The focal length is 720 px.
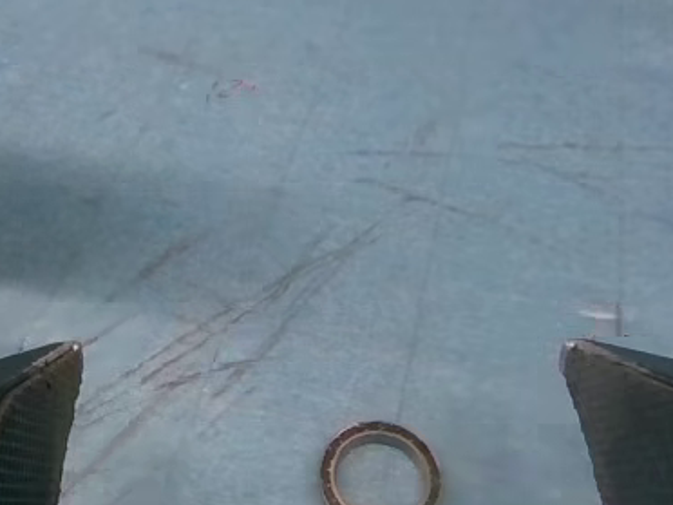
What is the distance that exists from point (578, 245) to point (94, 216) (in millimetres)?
108

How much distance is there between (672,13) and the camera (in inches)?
8.69

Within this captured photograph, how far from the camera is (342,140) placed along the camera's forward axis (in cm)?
17.9

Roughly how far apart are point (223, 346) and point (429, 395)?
0.133ft

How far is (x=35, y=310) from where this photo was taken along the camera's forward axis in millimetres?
142

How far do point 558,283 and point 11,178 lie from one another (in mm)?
127

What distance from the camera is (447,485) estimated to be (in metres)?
0.13

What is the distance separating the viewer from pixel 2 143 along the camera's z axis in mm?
173

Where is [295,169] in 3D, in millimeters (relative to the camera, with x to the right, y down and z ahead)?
(-10, -20, 172)

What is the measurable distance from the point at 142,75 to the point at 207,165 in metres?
0.04

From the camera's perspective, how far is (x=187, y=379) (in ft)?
0.44

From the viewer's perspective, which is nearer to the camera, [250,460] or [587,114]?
[250,460]

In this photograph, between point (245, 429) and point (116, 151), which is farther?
point (116, 151)

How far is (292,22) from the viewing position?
0.21m

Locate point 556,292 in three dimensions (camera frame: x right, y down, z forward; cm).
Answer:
(4.5, 0.8, 15.6)

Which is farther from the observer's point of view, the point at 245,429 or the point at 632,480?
the point at 245,429

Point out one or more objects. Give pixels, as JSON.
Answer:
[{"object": "small metal ring", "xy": [379, 478]}]

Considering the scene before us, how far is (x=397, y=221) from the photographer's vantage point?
163 mm
